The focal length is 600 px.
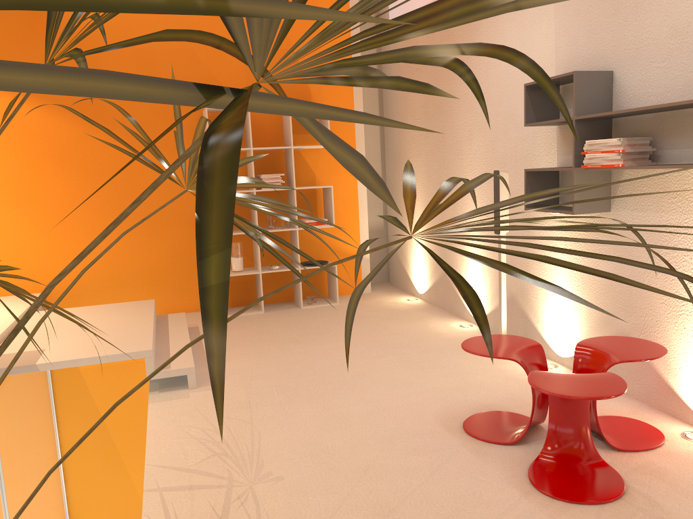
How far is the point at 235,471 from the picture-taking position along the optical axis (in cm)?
281

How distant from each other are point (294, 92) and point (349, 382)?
3.42m

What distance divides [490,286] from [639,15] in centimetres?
230

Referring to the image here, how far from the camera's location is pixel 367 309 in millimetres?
5874

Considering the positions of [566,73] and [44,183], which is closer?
[566,73]

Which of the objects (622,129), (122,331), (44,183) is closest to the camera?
(622,129)

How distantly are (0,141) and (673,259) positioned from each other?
5.46 metres

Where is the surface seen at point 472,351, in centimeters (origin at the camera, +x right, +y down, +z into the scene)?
(63, 46, 298)

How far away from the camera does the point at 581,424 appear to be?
2.74 m

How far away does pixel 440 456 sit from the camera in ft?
9.38

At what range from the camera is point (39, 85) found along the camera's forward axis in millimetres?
349

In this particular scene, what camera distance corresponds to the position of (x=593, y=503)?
2.40 metres

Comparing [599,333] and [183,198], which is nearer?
[599,333]

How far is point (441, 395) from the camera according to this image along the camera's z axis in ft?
11.8

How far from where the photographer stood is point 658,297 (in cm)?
318

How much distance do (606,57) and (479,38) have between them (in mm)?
1472

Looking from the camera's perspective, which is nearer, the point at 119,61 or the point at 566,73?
the point at 566,73

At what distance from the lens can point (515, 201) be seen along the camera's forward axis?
1.23 m

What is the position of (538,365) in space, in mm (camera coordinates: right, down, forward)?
(956, 527, 2989)

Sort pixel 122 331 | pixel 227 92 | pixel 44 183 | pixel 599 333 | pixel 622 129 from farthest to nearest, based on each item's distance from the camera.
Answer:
pixel 44 183
pixel 122 331
pixel 599 333
pixel 622 129
pixel 227 92

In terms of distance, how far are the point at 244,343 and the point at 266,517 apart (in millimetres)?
2571

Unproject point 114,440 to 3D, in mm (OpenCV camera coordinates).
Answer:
(-2346, 1839, 6074)

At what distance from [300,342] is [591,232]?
7.79ft
